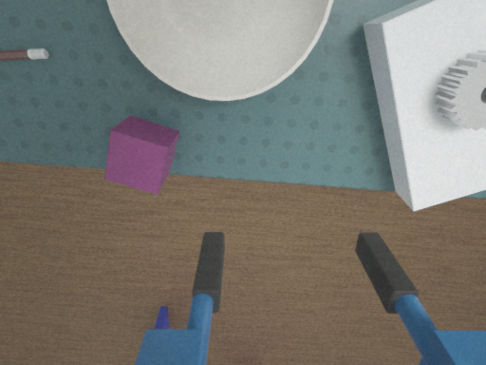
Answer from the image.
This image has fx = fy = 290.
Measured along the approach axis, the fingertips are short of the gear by 9cm.
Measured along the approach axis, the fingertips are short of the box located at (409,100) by 11cm.
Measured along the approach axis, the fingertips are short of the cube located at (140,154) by 11cm.
